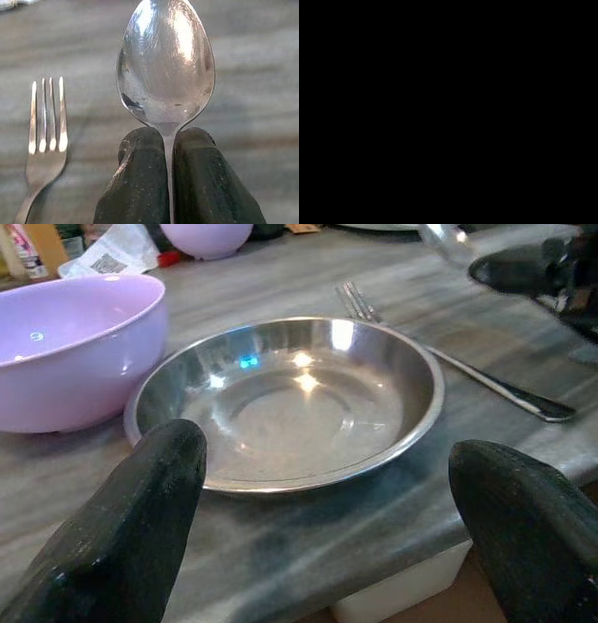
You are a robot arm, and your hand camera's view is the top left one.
(1) From the camera, how far is the polished steel spoon seen at (165,60)?
Solution: 121mm or so.
(2) Which object lies further away from the lens, pixel (108,202) or pixel (270,112)?
Solution: The farther one is pixel (270,112).
(3) What's the distance from my viewpoint to pixel (151,4)?
Solution: Estimated at 128mm.
(4) Distance of pixel (46,154) from the lens?
Solution: Estimated at 157mm.
(5) distance from camera to pixel (9,181)?
Solution: Roughly 145mm from the viewpoint.
